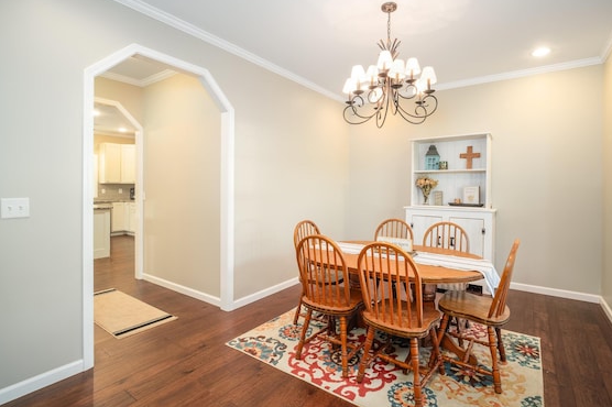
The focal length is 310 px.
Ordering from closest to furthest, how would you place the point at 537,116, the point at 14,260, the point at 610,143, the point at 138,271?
the point at 14,260 → the point at 610,143 → the point at 537,116 → the point at 138,271

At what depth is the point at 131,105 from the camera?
13.6 feet

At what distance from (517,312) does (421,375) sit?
174cm

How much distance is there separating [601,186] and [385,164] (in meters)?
2.51

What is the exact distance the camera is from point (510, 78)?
148 inches

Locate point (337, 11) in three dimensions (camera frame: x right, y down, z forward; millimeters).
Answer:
(256, -1548, 2487)

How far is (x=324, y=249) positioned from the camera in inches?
108

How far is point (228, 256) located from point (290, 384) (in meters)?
1.54

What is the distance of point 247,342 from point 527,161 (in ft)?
12.3

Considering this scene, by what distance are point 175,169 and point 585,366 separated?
169 inches

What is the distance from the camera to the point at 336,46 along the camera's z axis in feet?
10.2

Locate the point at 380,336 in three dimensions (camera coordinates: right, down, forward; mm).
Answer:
(636, 1128, 2625)

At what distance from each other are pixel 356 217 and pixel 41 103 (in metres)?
4.07

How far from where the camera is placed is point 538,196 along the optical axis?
3612 mm

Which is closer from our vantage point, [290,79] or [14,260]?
[14,260]

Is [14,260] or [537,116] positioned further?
[537,116]

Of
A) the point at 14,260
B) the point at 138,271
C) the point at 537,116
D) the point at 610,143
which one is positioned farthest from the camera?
the point at 138,271

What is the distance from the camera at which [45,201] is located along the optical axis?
206 centimetres

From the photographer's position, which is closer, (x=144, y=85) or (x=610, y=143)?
(x=610, y=143)

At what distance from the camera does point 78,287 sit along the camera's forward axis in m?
2.21

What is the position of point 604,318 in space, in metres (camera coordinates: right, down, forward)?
(2.88, 1.11, 2.90)

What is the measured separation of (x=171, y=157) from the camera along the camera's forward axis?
13.0ft

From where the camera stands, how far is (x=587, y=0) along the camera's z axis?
7.47ft
